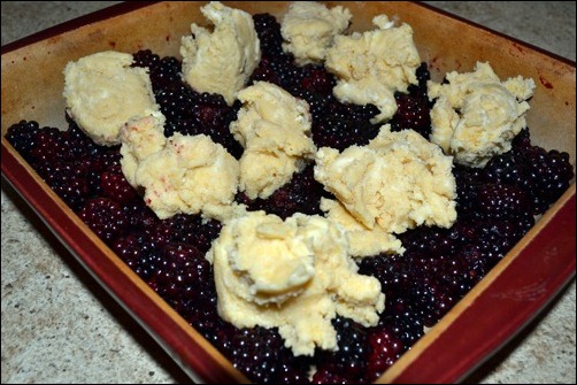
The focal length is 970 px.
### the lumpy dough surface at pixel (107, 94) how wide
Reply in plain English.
My estimate is 4.3 cm.

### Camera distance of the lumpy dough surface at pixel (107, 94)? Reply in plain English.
Looks like 48.1 cm.

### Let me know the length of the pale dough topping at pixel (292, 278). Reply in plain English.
7.4 cm, roughly.

